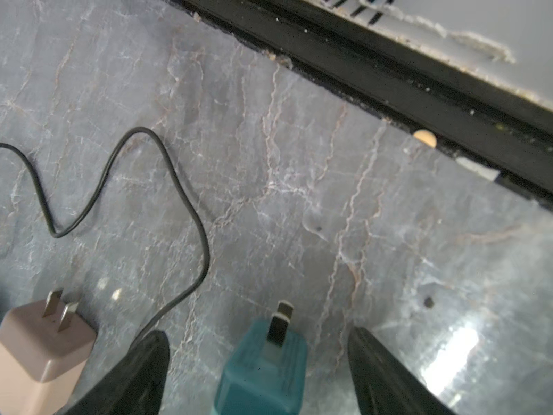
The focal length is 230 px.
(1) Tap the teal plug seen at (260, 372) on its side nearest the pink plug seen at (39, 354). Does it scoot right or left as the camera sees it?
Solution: right
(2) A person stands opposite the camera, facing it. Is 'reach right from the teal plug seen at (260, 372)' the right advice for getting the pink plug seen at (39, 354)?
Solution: yes
